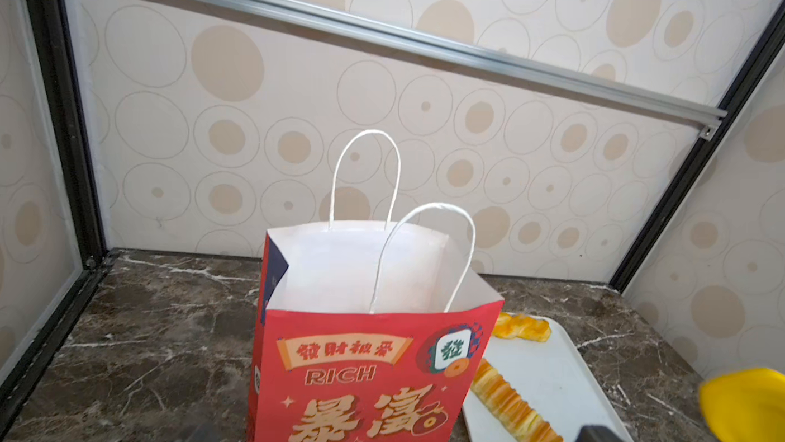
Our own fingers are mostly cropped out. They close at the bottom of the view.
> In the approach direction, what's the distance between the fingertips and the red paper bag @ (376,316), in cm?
16.5
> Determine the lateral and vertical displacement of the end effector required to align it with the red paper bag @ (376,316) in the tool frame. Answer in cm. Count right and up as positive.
[-1.6, -9.8]
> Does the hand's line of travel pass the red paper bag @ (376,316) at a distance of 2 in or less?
No
